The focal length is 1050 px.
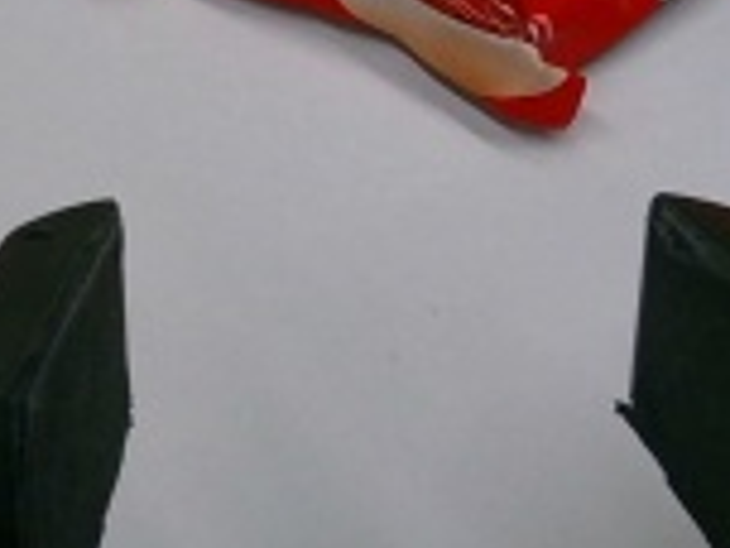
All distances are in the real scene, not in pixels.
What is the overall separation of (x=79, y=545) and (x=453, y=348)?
0.13 meters

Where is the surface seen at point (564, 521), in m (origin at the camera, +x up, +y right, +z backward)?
(-0.042, 0.034, -0.186)

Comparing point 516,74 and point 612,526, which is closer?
point 612,526

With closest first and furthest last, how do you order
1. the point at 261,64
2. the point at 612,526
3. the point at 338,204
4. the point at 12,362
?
the point at 12,362
the point at 612,526
the point at 338,204
the point at 261,64

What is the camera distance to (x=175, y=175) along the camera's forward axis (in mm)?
236

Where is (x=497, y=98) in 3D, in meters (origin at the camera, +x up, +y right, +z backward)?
(0.041, 0.030, -0.240)

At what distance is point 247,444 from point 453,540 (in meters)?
0.04

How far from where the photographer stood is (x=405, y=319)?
0.695 ft

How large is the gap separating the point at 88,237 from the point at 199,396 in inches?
4.45

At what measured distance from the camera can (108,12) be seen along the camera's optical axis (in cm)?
27.1

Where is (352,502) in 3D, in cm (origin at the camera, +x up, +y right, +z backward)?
(-4.0, -0.3, -18.8)

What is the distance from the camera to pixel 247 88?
253 mm

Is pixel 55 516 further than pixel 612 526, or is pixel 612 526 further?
pixel 612 526

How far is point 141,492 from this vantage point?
18.9 cm

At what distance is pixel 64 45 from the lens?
0.26 meters

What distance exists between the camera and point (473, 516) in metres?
0.19

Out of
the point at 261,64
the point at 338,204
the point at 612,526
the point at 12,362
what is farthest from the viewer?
the point at 261,64

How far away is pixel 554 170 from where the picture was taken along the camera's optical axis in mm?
236

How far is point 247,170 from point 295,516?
0.08 meters

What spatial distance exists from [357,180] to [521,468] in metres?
0.08

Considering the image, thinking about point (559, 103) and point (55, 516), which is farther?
point (559, 103)

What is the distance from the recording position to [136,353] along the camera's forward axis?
0.21 meters

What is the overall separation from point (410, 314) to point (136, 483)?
6.3 centimetres
